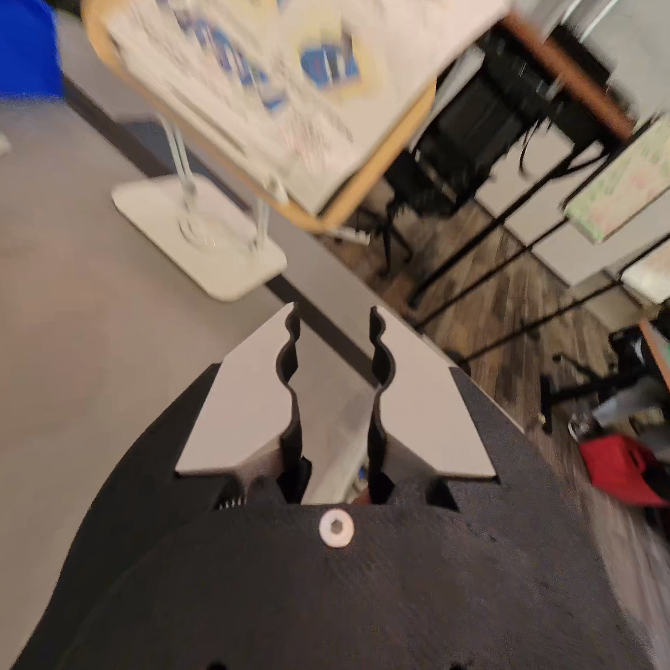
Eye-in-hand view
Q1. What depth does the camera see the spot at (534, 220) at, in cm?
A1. 367.6 cm

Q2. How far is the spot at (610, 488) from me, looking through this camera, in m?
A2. 1.873 m

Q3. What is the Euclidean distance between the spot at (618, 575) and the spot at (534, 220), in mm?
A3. 3681 mm

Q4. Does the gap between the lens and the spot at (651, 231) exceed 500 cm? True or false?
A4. false

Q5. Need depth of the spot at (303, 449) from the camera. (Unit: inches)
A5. 14.1 in

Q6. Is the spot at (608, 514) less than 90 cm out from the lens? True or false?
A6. false

